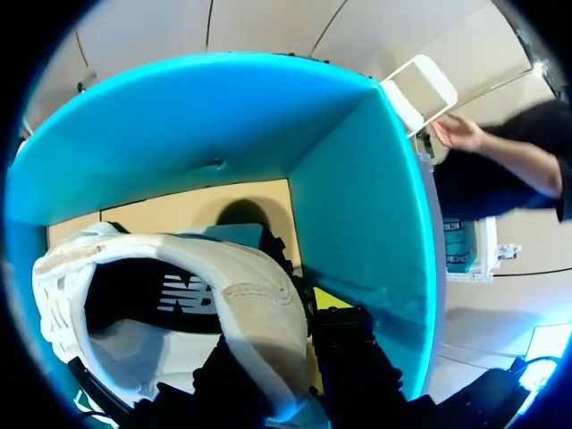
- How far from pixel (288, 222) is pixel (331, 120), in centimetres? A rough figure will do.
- About 11 centimetres
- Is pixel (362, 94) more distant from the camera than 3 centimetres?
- Yep
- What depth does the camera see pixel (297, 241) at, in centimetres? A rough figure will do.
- About 19 centimetres
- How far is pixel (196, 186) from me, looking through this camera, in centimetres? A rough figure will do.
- About 15 centimetres
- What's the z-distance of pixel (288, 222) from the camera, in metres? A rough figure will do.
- About 0.18 metres
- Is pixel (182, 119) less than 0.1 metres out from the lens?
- Yep
